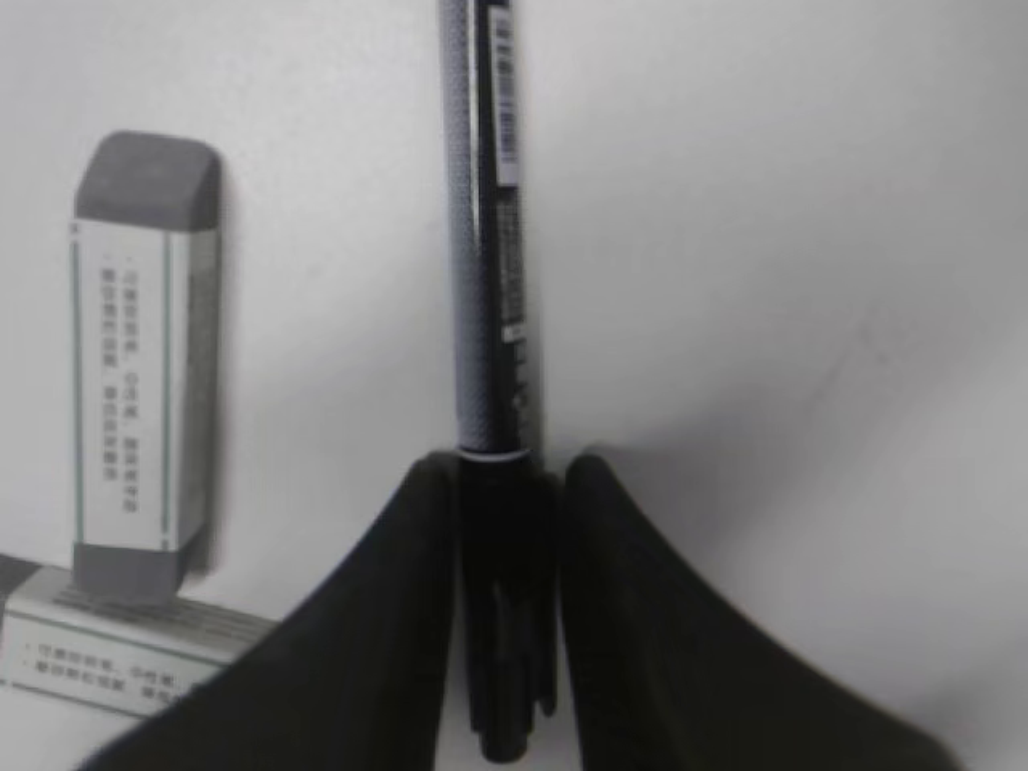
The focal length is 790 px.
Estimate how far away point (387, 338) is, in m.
0.114
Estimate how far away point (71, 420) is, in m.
0.112
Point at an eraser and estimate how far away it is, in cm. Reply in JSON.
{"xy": [145, 232], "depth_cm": 10.1}
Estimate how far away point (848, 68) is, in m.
0.106
